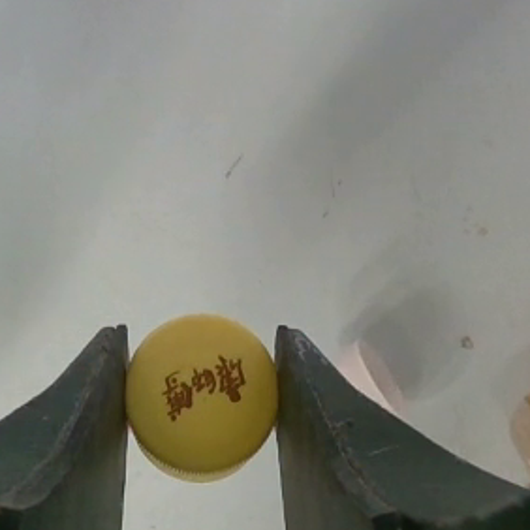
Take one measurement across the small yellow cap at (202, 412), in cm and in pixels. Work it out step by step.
Real size: about 2.8 cm
Endpoints: (202, 316), (202, 480)
Size in the image = 480 - 316 = 164 px
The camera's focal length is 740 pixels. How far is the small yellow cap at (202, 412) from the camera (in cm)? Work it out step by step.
Depth = focal length * real size / size in the image = 740 * 2.8 / 164 = 12.6 cm
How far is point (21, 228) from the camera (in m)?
0.314
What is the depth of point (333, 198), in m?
0.267
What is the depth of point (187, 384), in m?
0.127
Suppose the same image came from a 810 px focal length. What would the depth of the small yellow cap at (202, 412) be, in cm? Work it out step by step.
Depth = focal length * real size / size in the image = 810 * 2.8 / 164 = 13.8 cm
